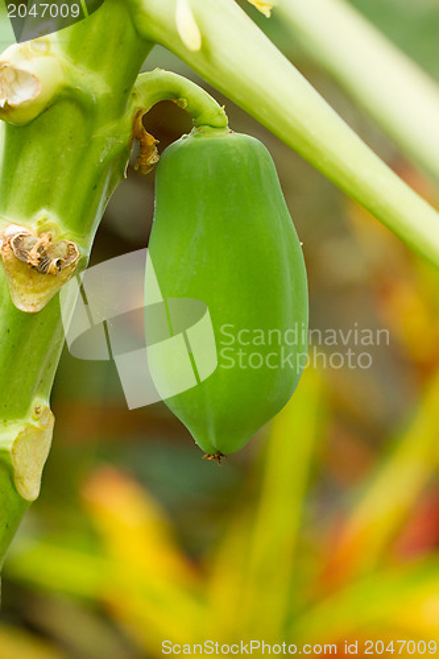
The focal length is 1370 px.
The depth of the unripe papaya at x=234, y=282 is 25.4 inches.
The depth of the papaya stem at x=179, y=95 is 24.8 inches.
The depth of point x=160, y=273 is 25.8 inches.
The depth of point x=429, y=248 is 20.3 inches.
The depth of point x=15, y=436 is 23.8 inches.
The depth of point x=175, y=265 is 25.4 inches.
